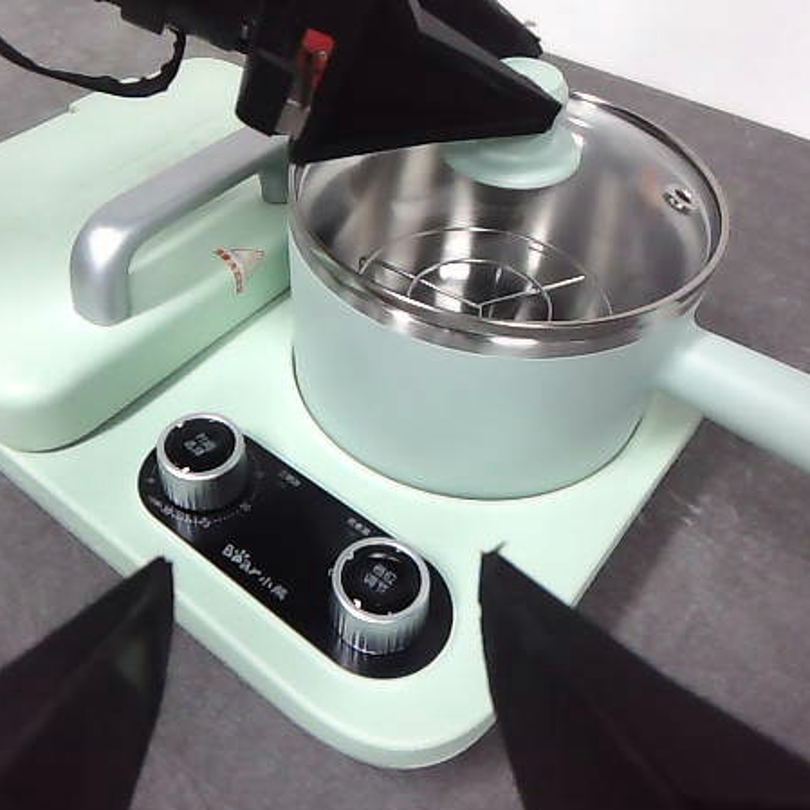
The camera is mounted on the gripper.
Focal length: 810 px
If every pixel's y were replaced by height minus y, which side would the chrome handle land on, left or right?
left
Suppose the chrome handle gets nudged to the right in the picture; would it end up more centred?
yes
